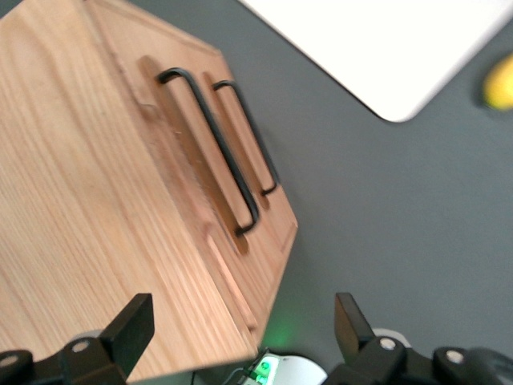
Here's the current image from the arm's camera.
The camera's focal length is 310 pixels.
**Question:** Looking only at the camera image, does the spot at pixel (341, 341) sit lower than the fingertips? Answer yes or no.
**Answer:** Yes.

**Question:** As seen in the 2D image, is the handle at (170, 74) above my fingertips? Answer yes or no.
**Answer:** Yes.

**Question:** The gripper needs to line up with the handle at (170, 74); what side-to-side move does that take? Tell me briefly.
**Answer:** About 7.0 centimetres left, I think.

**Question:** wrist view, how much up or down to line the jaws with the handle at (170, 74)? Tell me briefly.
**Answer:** Looks like 14.2 centimetres up.

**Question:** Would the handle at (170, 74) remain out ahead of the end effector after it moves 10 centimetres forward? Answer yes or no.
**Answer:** yes

